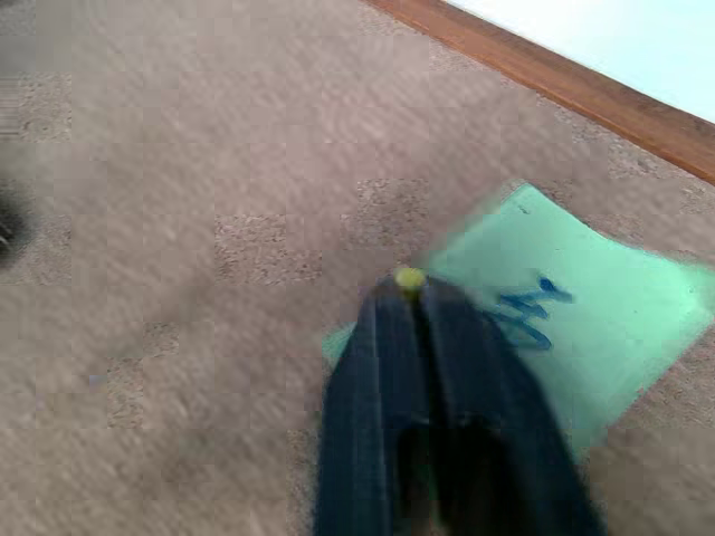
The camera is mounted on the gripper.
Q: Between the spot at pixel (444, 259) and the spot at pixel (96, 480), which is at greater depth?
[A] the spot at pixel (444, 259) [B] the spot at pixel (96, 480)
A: A
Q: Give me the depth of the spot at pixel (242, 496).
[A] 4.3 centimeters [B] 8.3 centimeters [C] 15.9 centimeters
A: B
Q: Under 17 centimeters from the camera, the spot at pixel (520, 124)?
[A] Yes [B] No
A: A
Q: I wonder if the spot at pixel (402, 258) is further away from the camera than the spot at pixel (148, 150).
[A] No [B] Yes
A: A
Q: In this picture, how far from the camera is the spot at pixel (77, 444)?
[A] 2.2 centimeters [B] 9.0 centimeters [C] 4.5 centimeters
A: B
